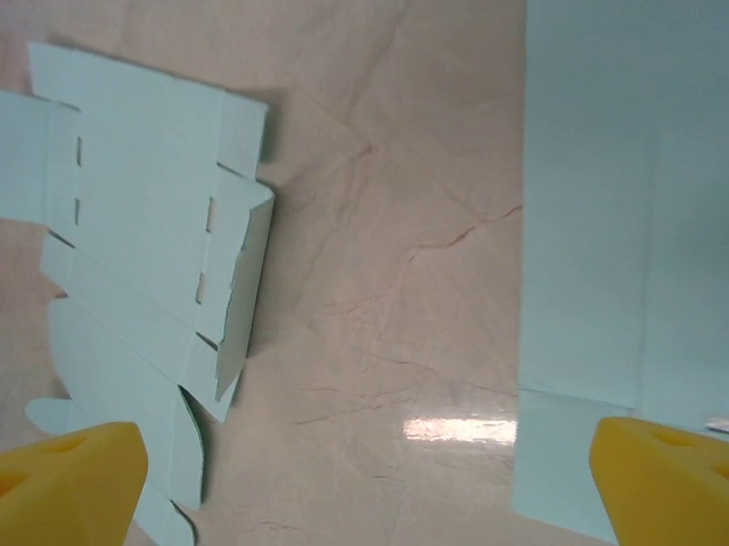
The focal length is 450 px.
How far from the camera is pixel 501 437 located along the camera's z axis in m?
0.174

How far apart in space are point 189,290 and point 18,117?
0.664 ft

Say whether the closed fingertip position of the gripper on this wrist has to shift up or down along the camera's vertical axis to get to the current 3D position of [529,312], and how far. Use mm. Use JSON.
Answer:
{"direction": "up", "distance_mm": 21}

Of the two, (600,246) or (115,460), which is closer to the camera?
(115,460)

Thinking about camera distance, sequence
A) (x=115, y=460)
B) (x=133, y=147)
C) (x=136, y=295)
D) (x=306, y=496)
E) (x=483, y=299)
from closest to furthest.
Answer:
(x=115, y=460)
(x=483, y=299)
(x=306, y=496)
(x=133, y=147)
(x=136, y=295)

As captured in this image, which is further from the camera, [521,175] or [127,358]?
[127,358]

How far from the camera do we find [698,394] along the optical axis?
0.136 metres

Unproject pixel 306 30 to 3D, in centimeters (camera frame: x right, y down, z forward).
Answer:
(-2.3, -10.8, 19.6)

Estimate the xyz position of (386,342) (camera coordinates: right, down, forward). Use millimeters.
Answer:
(12, 30, 197)

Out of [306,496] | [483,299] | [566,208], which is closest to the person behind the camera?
[566,208]

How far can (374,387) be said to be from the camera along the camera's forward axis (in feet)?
0.669

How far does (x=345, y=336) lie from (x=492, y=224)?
0.086 metres

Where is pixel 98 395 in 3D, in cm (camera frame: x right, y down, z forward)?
(-21.0, 9.7, 35.7)

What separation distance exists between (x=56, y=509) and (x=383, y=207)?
147mm

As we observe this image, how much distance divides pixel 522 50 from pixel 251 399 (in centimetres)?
21.4

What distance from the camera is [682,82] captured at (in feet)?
0.418

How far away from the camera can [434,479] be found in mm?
194

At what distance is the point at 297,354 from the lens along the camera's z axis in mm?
228

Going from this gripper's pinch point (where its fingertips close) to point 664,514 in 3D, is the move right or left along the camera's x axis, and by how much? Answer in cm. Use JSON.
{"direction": "right", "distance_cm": 4.8}

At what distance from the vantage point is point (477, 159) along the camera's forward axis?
0.163 m

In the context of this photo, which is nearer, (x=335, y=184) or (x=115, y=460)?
(x=115, y=460)

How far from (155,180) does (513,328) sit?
22.5cm

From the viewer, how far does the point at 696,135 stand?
0.127m

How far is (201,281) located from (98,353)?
5.92 inches

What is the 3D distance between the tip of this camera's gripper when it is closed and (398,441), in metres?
0.117

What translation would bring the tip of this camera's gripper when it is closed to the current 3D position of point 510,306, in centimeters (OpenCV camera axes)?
(5.4, -2.3, 7.2)

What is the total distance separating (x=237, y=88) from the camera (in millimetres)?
224
